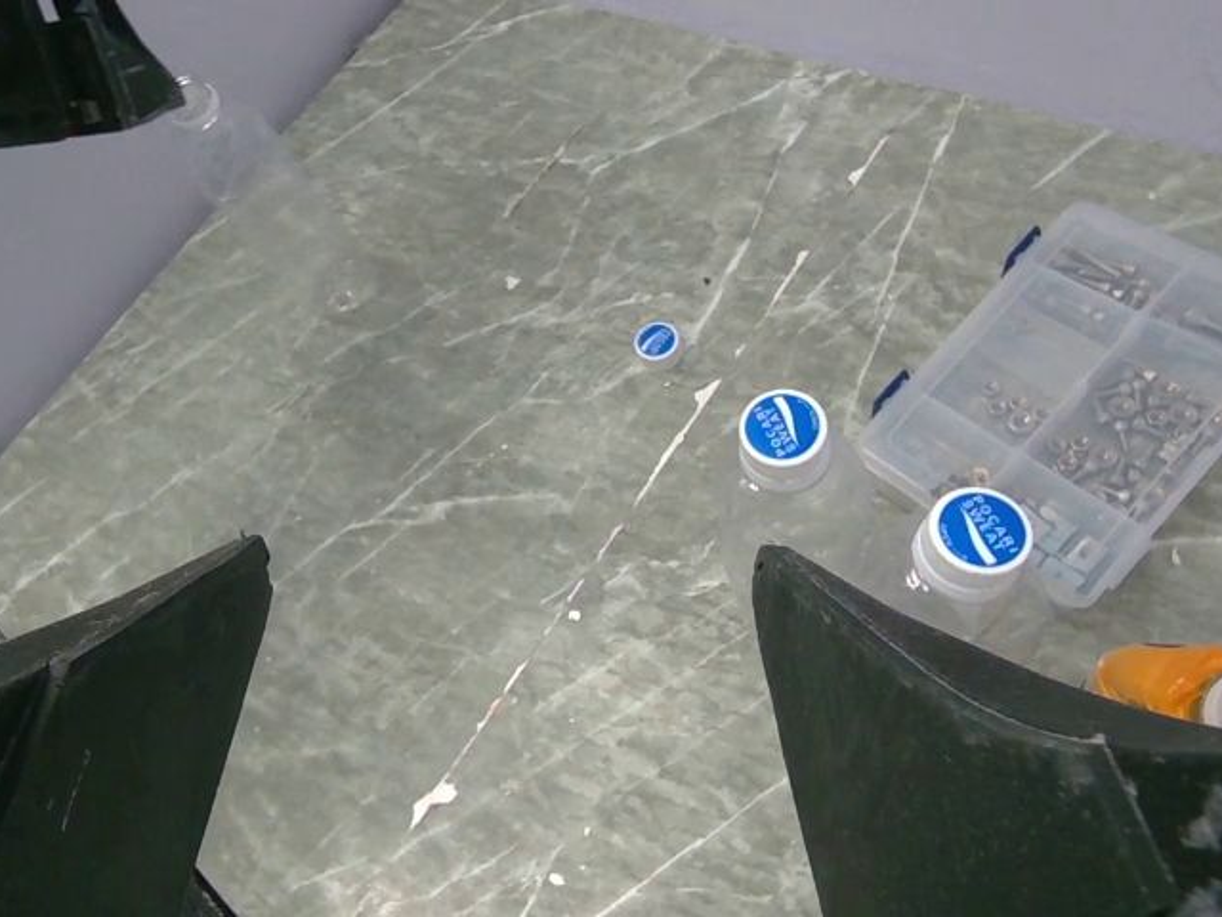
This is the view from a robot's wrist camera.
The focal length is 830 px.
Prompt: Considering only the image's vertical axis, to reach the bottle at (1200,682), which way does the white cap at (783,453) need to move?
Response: down

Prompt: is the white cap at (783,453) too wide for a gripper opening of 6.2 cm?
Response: nope

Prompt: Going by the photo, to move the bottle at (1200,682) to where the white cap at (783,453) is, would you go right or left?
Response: left

